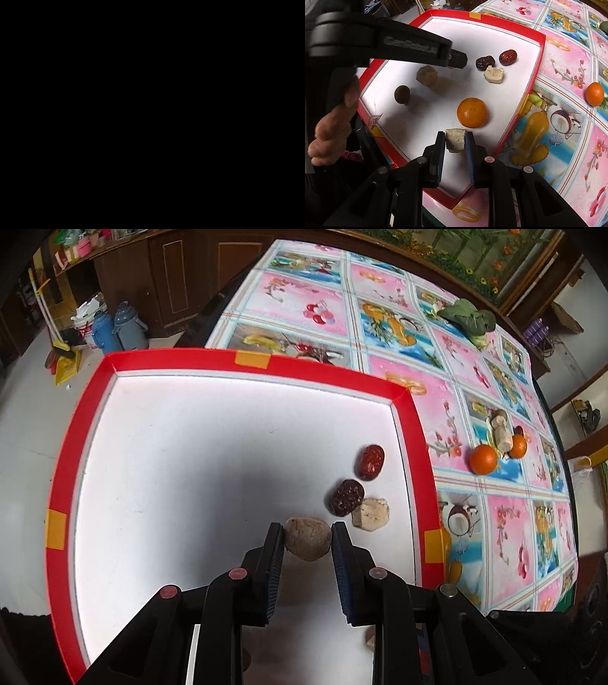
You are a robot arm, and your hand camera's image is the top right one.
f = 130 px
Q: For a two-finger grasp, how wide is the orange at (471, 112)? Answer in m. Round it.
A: 0.03 m
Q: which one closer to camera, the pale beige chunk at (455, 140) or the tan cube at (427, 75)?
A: The pale beige chunk
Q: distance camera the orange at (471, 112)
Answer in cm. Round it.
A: 13 cm
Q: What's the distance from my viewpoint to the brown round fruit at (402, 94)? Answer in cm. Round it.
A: 17 cm
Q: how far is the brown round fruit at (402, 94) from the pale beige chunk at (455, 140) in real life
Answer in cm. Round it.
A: 10 cm
